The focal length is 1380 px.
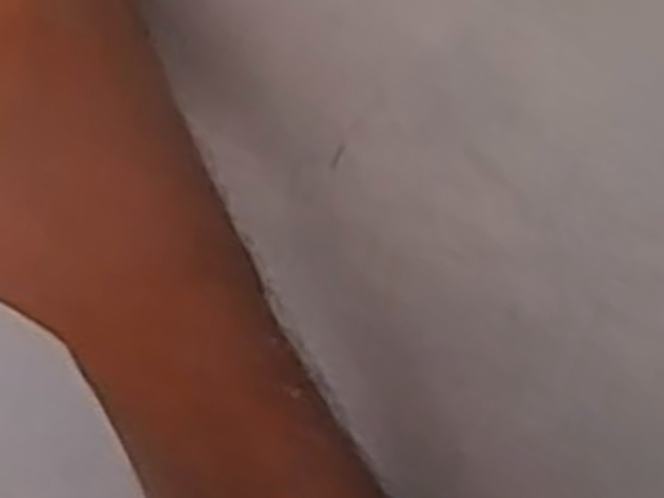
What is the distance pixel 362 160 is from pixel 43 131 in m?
0.072

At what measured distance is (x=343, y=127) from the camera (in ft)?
0.998

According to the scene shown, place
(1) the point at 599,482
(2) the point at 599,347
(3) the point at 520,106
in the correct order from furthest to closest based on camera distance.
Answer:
1. (1) the point at 599,482
2. (2) the point at 599,347
3. (3) the point at 520,106

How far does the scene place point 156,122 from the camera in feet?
0.944

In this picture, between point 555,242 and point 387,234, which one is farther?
point 387,234

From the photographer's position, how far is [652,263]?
0.264m

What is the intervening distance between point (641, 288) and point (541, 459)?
7.6cm

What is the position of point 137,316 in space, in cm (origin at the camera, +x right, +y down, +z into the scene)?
(-4.1, 1.4, 28.9)

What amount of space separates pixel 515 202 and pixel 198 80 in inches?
3.59

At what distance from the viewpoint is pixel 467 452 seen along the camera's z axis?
35.1 cm

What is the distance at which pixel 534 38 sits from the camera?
0.251 meters

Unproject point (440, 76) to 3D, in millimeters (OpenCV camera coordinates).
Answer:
(21, -33, 274)

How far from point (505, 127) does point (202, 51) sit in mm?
86

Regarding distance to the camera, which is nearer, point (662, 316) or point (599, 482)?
point (662, 316)

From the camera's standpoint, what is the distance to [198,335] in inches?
11.59

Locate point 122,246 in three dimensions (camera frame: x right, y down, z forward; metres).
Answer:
(-0.044, -0.001, 0.286)

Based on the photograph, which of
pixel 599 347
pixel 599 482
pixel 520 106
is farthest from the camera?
pixel 599 482

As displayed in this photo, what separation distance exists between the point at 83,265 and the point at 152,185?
22 millimetres

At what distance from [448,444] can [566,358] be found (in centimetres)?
6.2

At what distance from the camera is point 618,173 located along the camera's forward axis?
0.257 meters

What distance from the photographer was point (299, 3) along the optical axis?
0.949 feet

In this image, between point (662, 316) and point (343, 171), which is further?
point (343, 171)

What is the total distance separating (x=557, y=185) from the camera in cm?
27.0
